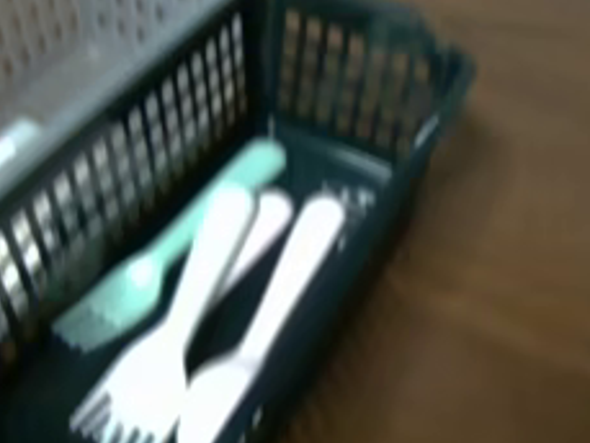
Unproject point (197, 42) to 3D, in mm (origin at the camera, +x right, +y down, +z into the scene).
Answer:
(-43, -82, 397)

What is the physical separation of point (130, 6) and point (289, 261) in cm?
18.9

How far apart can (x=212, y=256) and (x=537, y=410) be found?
6.47 inches

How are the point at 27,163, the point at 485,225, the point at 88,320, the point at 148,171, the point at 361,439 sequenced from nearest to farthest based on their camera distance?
the point at 27,163 → the point at 361,439 → the point at 88,320 → the point at 148,171 → the point at 485,225

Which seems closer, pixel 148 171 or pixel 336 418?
pixel 336 418

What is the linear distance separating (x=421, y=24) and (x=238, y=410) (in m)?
0.223

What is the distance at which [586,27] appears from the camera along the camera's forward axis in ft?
1.882

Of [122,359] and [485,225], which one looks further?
[485,225]

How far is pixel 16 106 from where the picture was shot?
475 mm

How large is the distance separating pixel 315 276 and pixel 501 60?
232mm

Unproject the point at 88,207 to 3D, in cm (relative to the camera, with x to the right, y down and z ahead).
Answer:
(-8.5, -0.5, 36.5)

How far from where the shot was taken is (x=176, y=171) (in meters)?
0.417

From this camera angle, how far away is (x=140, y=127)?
378 mm

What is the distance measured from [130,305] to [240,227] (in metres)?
0.064

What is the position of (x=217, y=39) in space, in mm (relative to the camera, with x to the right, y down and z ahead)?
(-35, -86, 412)

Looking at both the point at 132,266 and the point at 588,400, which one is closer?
the point at 588,400

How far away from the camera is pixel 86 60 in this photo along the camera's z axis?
50.5 centimetres

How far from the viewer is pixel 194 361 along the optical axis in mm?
360

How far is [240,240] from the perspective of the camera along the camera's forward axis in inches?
15.94

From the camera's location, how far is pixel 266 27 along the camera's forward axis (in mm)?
436

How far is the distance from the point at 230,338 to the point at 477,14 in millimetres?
322

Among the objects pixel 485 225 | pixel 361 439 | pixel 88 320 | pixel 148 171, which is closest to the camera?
pixel 361 439

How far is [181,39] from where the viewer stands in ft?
1.267
